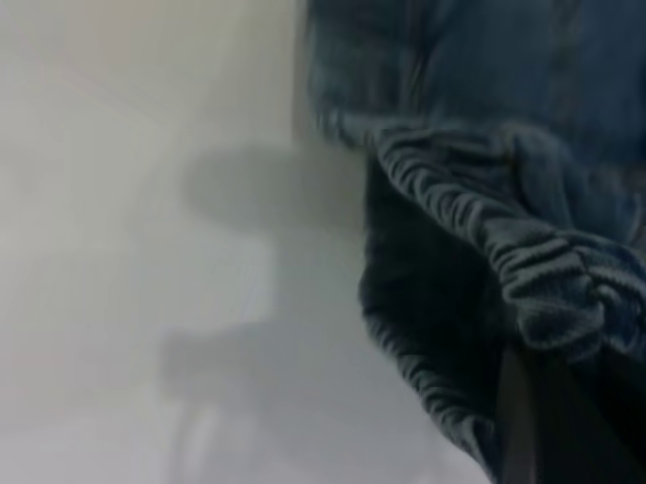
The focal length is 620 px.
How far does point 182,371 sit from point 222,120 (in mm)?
98

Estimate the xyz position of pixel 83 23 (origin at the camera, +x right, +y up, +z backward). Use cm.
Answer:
(-9.2, 8.5, -23.3)

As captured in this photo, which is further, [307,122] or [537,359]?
[307,122]

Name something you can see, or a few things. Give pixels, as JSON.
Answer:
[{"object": "gathered waistband", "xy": [525, 253]}]

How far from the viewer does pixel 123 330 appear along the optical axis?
0.777 ft

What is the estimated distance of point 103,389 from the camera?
237 mm

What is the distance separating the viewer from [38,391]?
0.771 feet

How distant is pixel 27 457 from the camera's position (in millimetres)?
235

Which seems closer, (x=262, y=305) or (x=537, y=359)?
(x=537, y=359)

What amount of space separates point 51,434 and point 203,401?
0.057 metres

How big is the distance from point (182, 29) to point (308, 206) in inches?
3.22

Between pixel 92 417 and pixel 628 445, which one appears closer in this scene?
pixel 628 445

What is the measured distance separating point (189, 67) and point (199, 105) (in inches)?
0.58

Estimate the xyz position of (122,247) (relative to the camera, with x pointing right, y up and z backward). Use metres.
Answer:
(-0.078, 0.001, -0.236)

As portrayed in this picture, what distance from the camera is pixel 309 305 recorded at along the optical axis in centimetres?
24.2

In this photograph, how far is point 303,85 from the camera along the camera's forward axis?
9.44 inches

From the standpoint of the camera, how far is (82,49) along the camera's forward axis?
234 millimetres

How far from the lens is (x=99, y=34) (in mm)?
234
